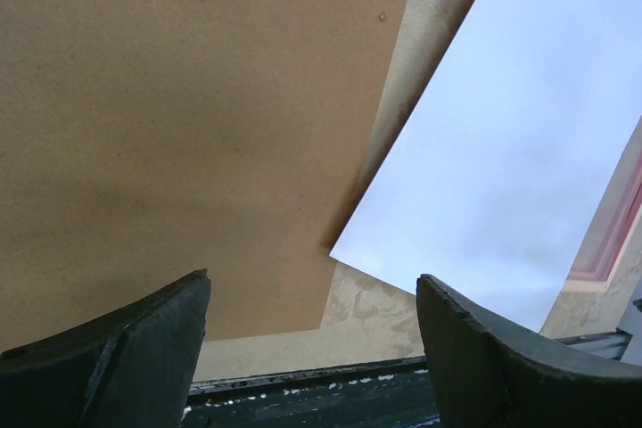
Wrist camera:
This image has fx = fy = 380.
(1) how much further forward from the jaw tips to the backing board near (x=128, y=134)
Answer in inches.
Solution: 2.0 in.
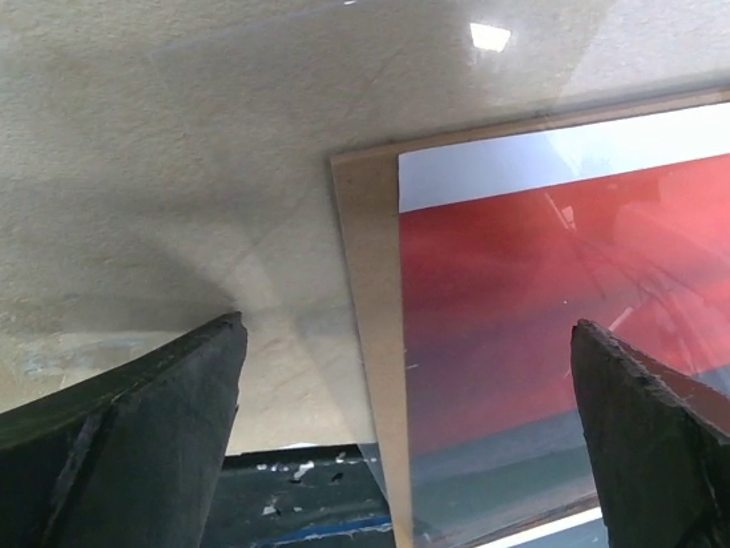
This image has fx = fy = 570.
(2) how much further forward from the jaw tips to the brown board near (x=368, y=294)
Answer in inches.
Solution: 0.4 in.
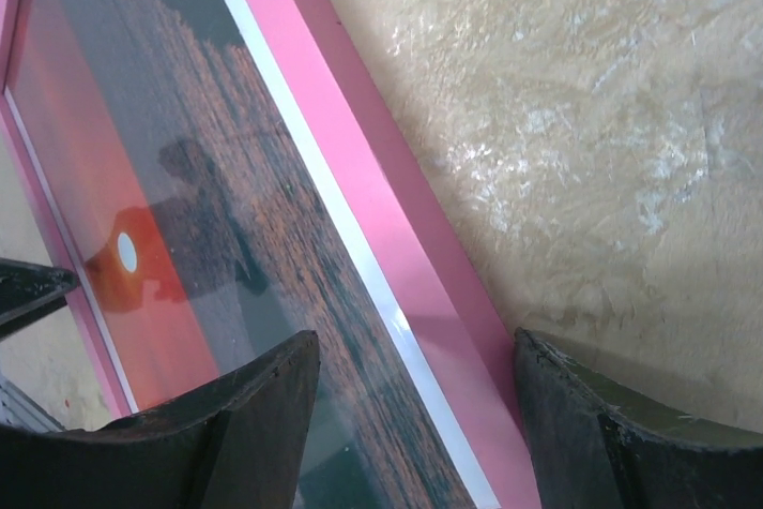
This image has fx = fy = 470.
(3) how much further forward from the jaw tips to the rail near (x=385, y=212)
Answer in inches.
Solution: 1.2 in.
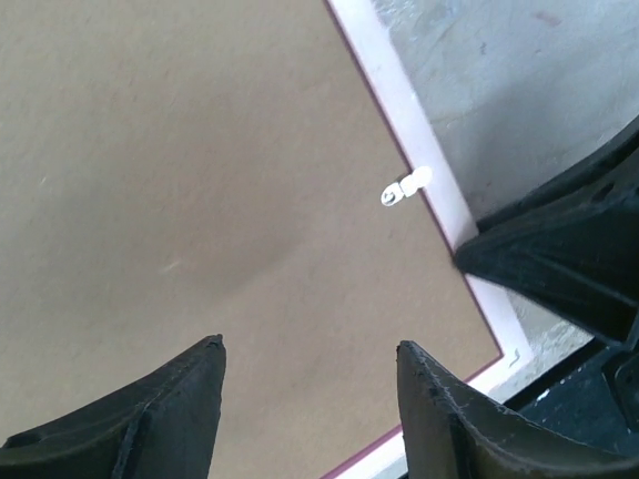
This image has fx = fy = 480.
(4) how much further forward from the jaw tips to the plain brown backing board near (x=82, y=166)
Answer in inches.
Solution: 2.9 in.
